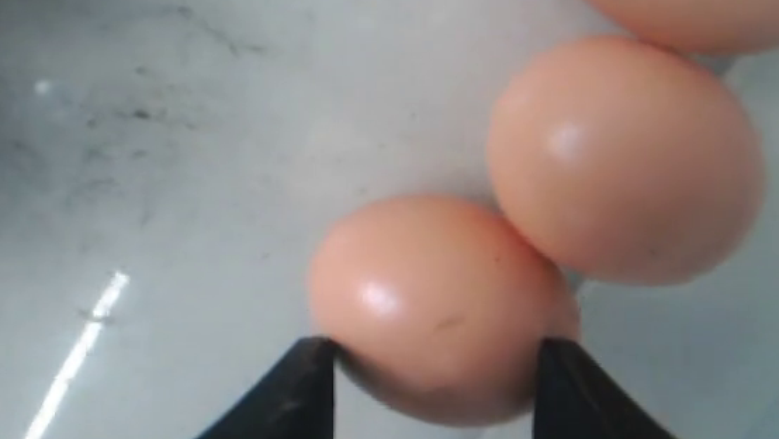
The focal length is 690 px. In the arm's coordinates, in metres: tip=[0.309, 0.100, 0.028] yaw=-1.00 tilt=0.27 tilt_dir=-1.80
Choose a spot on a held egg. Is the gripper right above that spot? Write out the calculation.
Held egg: pixel (433, 303)
Spot straight below the gripper: (439, 387)
Error right in the image ≈ -0.001 m
Error up in the image ≈ 0.017 m
Image right, in the arm's axes = (cos(yaw), sin(yaw)) = (cos(-1.00), sin(-1.00)) = (0.540, -0.841)
Image up, in the arm's axes = (-sin(yaw), cos(yaw)) = (0.841, 0.540)
Move = error right · image right + error up · image up = -0.001 · (0.540, -0.841) + 0.017 · (0.841, 0.540) = (0.014, 0.010) m
New position = tip + move = (0.309, 0.100) + (0.014, 0.010) = (0.323, 0.110) m
Distance to move = √(0.014² + 0.010²) = 0.017 m
Lined up (within 0.02 m)? 0.017 < 0.02, so yes
